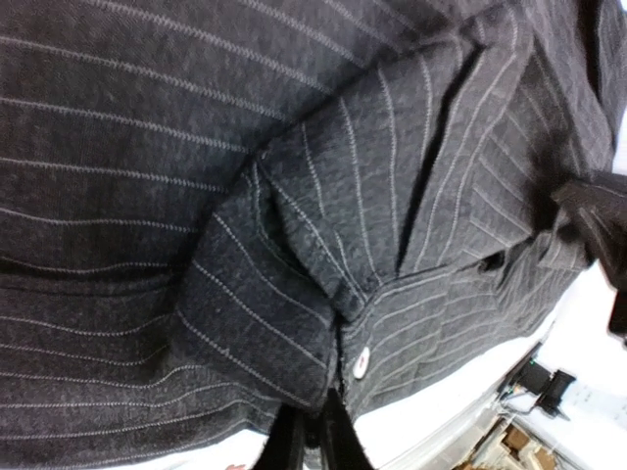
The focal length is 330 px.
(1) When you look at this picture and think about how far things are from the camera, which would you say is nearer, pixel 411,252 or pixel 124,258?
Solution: pixel 124,258
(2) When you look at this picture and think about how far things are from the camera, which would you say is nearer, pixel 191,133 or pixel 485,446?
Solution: pixel 191,133
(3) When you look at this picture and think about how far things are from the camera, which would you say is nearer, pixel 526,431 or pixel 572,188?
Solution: pixel 572,188
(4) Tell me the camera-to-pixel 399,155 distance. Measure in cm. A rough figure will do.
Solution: 9
